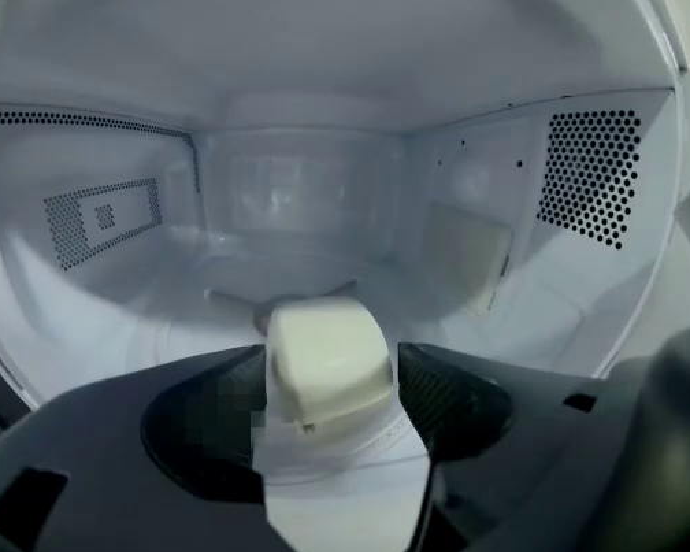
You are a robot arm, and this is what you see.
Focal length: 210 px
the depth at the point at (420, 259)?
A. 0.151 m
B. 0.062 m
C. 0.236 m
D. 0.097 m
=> C.
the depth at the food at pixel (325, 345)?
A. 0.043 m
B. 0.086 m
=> B.
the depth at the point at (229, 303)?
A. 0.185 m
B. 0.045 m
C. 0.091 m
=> A.
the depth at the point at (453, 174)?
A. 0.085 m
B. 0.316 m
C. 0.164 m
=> C.
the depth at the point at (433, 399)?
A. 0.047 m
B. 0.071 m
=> B.
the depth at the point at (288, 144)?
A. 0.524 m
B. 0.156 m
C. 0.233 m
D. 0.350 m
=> C.
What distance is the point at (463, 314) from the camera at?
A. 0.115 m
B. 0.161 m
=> B.
